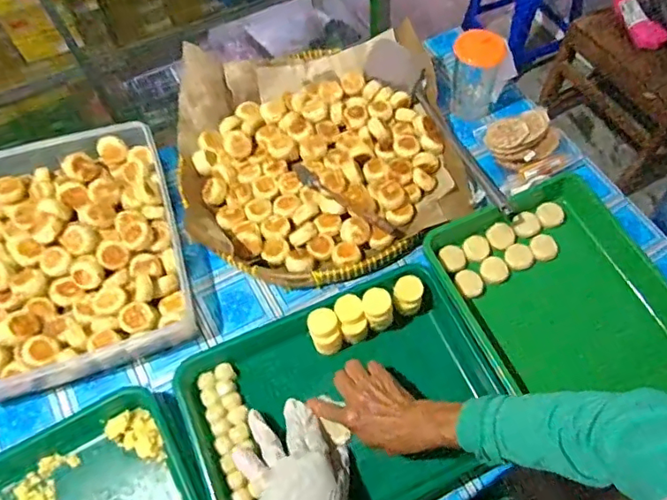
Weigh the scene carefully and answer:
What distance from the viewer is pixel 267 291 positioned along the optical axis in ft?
2.48

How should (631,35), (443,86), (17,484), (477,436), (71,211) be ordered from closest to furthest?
1. (477,436)
2. (17,484)
3. (71,211)
4. (443,86)
5. (631,35)

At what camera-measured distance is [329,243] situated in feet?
2.50

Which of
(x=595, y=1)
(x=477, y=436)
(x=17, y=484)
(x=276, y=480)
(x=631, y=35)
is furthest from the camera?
(x=595, y=1)

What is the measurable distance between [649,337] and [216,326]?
1.917 feet

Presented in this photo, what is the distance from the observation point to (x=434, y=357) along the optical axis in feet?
2.23

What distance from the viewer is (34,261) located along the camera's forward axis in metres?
0.76

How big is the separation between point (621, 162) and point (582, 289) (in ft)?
3.83

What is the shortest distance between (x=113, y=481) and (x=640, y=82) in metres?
1.46

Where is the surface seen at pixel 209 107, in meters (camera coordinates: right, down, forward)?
(-0.189, -0.226, 0.881)

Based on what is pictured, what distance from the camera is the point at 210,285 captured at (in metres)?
0.77

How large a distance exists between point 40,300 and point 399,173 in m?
0.52

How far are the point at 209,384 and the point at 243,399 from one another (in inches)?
1.80

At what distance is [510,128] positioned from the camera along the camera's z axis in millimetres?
816

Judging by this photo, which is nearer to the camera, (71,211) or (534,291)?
(534,291)

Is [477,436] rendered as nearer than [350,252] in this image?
Yes

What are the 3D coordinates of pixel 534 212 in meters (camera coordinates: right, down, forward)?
(0.295, -0.055, 0.736)

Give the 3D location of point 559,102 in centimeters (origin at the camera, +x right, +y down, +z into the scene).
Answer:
(77.2, -49.9, 171.3)

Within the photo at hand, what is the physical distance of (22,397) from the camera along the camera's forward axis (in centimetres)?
70.8

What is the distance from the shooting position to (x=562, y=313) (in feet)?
2.28

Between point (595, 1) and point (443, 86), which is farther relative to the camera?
point (595, 1)

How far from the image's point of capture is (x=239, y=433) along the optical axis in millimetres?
649

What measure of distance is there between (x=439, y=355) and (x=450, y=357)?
1.5 centimetres
